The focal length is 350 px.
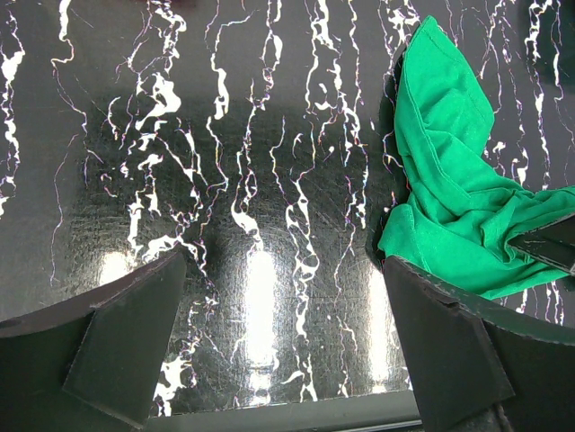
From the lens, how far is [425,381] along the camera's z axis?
109mm

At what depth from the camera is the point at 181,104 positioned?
33.4cm

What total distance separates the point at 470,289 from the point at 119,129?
1.340ft

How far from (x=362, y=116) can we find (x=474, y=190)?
6.20 inches

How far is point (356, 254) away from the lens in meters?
0.372

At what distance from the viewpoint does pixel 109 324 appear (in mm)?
86

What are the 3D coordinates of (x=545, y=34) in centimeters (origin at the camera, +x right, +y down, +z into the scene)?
(36.1, -25.9, 48.8)

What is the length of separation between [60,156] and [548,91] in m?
0.598

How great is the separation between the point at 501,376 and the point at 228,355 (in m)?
0.289

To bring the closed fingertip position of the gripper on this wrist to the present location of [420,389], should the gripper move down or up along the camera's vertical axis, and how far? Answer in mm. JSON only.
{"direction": "down", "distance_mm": 36}

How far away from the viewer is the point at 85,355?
0.249ft

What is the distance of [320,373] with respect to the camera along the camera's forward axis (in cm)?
35.0

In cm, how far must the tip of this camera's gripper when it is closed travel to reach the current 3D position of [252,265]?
19.5

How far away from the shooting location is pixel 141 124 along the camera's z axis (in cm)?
32.1

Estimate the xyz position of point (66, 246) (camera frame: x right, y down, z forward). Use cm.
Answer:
(-18.9, 2.3, 29.5)

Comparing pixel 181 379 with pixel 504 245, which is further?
pixel 504 245

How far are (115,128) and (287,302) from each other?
22.9 centimetres

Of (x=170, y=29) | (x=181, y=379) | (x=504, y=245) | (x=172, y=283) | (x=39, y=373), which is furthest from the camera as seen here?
(x=504, y=245)

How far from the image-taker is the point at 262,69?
14.20 inches

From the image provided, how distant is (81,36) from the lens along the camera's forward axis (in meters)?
0.313

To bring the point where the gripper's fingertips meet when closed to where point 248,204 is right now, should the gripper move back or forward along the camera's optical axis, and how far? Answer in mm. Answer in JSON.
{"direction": "forward", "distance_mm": 194}

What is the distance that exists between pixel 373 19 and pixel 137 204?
13.21 inches

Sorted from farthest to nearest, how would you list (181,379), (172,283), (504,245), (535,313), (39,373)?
(535,313)
(504,245)
(181,379)
(172,283)
(39,373)

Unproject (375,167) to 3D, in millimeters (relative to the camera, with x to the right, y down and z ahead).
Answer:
(97, -57, 389)

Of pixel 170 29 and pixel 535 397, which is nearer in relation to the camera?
pixel 535 397

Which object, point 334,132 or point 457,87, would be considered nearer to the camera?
point 334,132

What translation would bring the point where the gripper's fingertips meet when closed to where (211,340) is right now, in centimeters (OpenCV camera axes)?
(-6.9, 9.2, 17.3)
